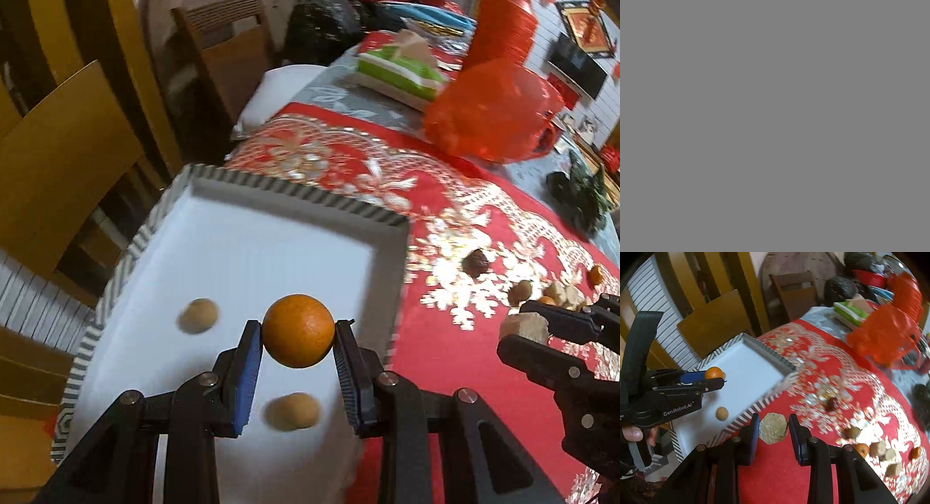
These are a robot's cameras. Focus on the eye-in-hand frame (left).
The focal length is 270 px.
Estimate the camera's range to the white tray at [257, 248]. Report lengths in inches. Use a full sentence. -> The white tray at [257, 248] is at a depth of 9 inches.
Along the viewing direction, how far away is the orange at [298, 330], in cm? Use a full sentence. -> In this image, the depth of the orange at [298, 330] is roughly 10 centimeters.
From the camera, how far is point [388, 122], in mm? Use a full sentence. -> From where the picture was taken, point [388, 122] is about 371 millimeters away.
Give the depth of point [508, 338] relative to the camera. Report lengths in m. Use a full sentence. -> The range from the camera to point [508, 338] is 0.11 meters.
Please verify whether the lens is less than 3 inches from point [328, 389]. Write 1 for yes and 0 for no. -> 0
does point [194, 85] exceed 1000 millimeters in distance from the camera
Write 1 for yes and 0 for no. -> 0
